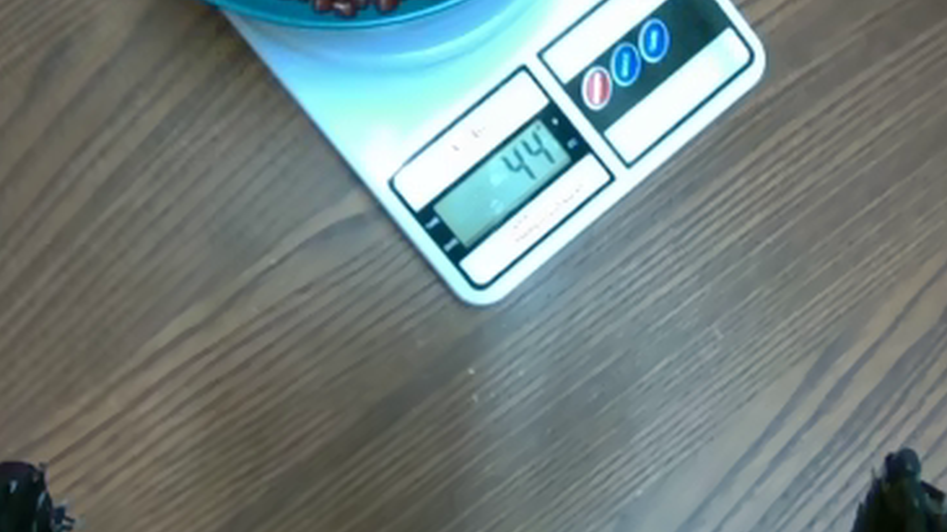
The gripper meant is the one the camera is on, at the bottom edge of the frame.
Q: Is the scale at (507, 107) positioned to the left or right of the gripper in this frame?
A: My answer: right.
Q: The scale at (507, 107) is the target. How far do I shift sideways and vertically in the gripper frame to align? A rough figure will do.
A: Move the gripper 1 centimetre right and 3 centimetres down.
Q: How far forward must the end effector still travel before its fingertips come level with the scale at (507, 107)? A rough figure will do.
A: Close to 23 centimetres.
